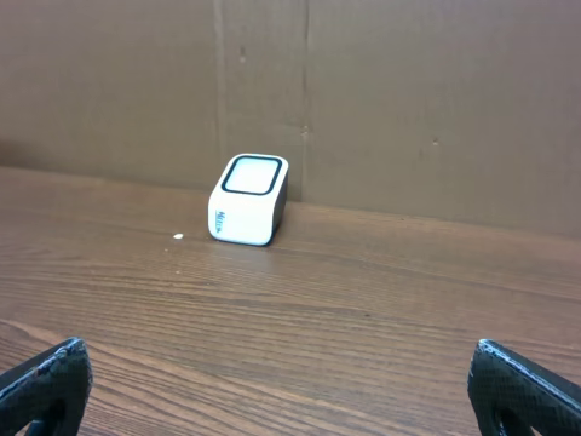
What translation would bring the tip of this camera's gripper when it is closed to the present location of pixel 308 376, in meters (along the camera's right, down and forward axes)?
(0.018, 0.096, 0.231)

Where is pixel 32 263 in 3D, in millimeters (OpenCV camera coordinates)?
(-318, 56, 469)

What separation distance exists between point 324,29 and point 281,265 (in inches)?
12.83

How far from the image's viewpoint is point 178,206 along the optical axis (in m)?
0.634

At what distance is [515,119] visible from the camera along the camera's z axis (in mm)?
515

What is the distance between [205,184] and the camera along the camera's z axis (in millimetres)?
700

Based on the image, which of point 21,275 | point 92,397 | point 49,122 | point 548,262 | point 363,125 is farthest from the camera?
point 49,122

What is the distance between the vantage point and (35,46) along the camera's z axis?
26.94 inches

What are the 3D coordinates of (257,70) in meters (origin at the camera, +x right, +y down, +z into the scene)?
(-0.050, -0.221, 0.587)

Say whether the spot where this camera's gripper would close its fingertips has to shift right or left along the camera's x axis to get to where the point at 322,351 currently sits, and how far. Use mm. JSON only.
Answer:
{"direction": "right", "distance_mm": 32}

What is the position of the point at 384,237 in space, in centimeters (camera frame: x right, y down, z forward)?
(12.9, 2.7, 54.6)

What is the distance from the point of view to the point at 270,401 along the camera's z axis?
301 millimetres

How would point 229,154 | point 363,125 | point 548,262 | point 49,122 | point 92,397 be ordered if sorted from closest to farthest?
point 92,397
point 548,262
point 363,125
point 229,154
point 49,122

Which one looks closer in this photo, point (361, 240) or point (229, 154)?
point (361, 240)

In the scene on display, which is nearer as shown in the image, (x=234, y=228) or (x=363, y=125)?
(x=234, y=228)

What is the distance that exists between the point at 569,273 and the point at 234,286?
0.397 meters

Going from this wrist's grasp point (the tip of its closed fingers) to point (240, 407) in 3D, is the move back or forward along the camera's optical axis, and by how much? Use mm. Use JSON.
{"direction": "forward", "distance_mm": 201}

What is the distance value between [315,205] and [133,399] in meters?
0.412

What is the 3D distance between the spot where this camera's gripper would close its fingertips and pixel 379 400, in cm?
24.6

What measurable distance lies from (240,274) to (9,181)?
56.9cm

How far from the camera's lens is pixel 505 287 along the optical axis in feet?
1.465

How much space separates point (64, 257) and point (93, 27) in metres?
0.400

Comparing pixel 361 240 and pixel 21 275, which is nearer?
pixel 21 275

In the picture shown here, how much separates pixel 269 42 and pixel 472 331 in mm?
455

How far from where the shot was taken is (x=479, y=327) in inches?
15.13

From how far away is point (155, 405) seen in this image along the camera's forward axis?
0.968 feet

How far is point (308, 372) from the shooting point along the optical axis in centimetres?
32.8
